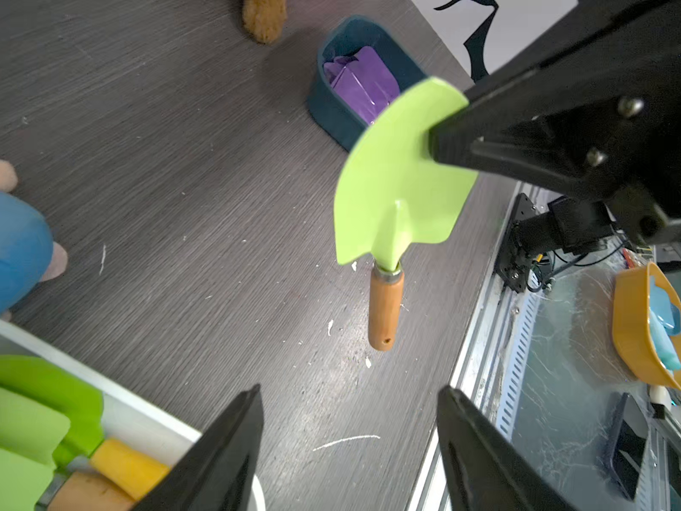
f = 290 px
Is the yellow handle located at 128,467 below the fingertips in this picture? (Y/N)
Y.

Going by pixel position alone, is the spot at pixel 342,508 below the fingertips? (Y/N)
Y.

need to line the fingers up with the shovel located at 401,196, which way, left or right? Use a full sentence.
From the hand's current position, the shovel located at 401,196 is to the right.

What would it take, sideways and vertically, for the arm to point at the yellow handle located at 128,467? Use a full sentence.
The lateral and vertical move bringing the gripper in line with the yellow handle located at 128,467 is 14.1 centimeters left and 11.6 centimeters down.

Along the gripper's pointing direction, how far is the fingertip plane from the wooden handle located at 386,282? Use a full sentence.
To be level with the wooden handle located at 386,282, the gripper must still advance 7.8 centimeters.

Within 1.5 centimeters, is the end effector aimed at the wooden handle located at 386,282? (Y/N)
N

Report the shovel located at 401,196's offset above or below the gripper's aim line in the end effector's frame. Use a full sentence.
For the arm to point straight at the shovel located at 401,196, its up/down shift in the gripper's own frame is 4.7 centimeters up.

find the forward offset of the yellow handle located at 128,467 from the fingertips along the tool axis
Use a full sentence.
To be level with the yellow handle located at 128,467, the gripper must still advance 4.3 centimeters.

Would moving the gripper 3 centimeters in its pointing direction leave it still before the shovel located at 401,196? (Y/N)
Y

